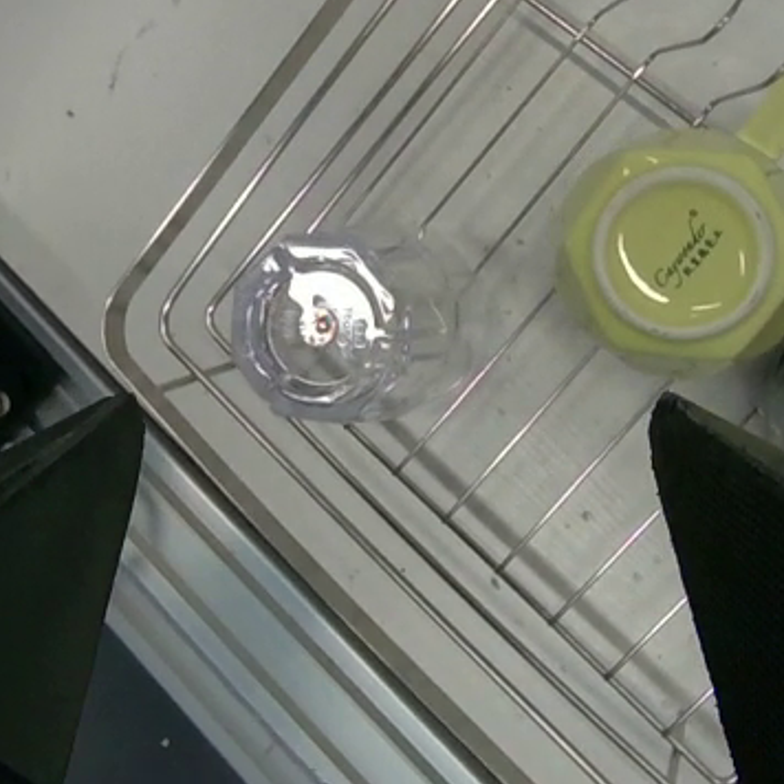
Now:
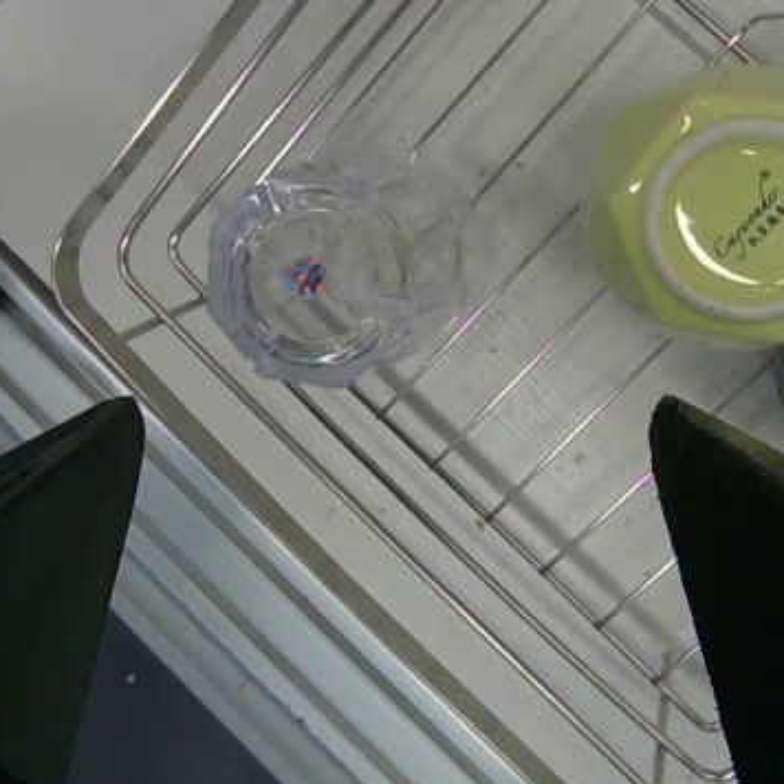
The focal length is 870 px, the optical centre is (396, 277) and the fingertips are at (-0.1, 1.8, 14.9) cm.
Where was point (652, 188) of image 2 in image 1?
[597, 228]
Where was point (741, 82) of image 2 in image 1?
[681, 142]
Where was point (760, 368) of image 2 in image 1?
[747, 415]
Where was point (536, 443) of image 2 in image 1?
[542, 499]
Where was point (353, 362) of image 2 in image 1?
[356, 401]
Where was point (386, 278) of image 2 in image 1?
[383, 326]
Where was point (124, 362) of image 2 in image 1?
[164, 412]
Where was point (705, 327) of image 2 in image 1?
[652, 348]
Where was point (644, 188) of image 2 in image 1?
[590, 229]
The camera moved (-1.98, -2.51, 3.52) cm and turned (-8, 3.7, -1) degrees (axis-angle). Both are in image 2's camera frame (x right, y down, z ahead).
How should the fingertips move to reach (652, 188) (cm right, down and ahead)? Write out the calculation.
In image 1: (597, 228)
Lens distortion: small
Without the rotation = (597, 228) rotated by (8, -3.7, 1) degrees = (543, 109)
Parallax in x = 543 - 652 = -109 px
Pixels from centre = 543 - 396 = 147 px
Depth = (focal length × move right - pixels from centre × move ahead) / parallax = (870 × (-1.98) - 147 × 3.52) / (-109) = (-1722.6 - 517.44) / (-109) = -2240.04 / (-109) = 20.6 cm
Right of the camera = (x - centre x) × depth / focal length = (652 - 396) × 20.6 / 870 = 6.1 cm
Down from the camera = (y - centre y) × depth / focal length = (188 - 277) × 20.6 / 870 = -2.1 cm
From the fingertips = (right, down, depth) - fingertips = (6.1, -2.1, 20.6) - (-0.1, 1.8, 14.9) = (6.2, -3.9, 5.7) cm
Between the fingers? no
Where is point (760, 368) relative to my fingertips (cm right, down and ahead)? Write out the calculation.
In image 1: (747, 415)
Lens distortion: small
Without the rotation = (747, 415) rotated by (8, -3.7, 1) degrees = (678, 296)
Parallax in x = 678 - 760 = -82 px
Pixels from centre = 678 - 396 = 282 px
Depth = (focal length × move right - pixels from centre × move ahead) / parallax = (870 × (-1.98) - 282 × 3.52) / (-82) = (-1722.6 - 992.64) / (-82) = -2715.24 / (-82) = 33.1 cm
Right of the camera = (x - centre x) × depth / focal length = (760 - 396) × 33.1 / 870 = 13.8 cm
Down from the camera = (y - centre y) × depth / focal length = (368 - 277) × 33.1 / 870 = 3.5 cm
From the fingertips = (right, down, depth) - fingertips = (13.8, 3.5, 33.1) - (-0.1, 1.8, 14.9) = (13.9, 1.7, 18.2) cm
Between the fingers? no
